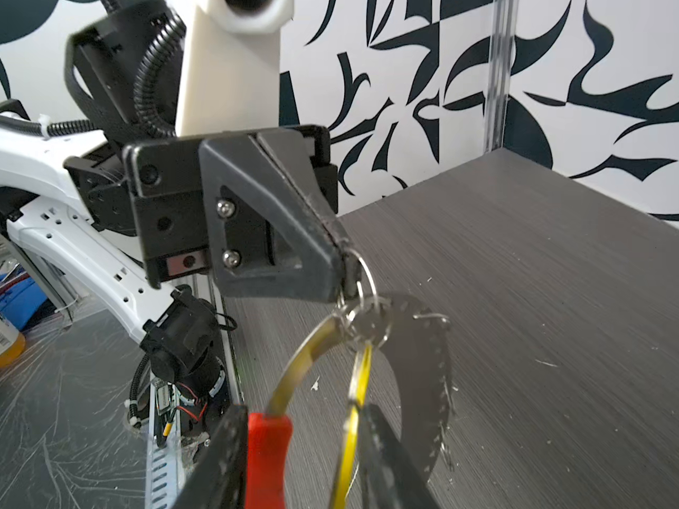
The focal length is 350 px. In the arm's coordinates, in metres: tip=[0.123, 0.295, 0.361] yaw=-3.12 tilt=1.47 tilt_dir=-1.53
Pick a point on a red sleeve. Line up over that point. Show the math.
Red sleeve: pixel (267, 468)
Where the gripper would land: below the image
Error right in the image ≈ -0.002 m
Error up in the image ≈ -0.018 m (as if seen from straight overhead; perspective puts the point's pixel above the landing spot)
Image right, in the arm's axes = (cos(yaw), sin(yaw)) = (cos(-3.12), sin(-3.12)) = (-1.000, -0.022)
Image up, in the arm's axes = (-sin(yaw), cos(yaw)) = (0.022, -1.000)
Move = error right * image right + error up * image up = -0.002 * (-1.000, -0.022) + (-0.018) * (0.022, -1.000) = (0.002, 0.018) m
Goal = tip + move = (0.123, 0.295) + (0.002, 0.018) = (0.125, 0.313) m
Length of the move = sqrt(0.002^2 + 0.018^2) = 0.018 m
Lined up before the move (within 0.02 m)? 0.018 < 0.02, so yes
